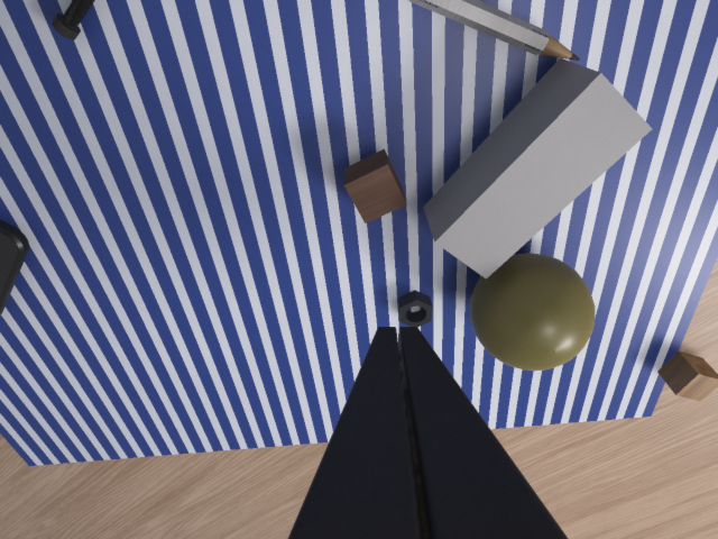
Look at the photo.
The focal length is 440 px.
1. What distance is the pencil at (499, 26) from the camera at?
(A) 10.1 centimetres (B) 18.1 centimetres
B
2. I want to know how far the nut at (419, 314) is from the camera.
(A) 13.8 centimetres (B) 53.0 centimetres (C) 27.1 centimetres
C
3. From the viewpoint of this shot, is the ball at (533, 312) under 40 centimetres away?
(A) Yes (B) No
A
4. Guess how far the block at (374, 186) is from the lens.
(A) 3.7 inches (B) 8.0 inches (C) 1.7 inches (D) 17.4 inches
B
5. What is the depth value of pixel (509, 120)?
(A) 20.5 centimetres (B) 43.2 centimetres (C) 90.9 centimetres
A
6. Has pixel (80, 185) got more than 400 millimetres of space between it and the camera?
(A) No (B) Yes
A
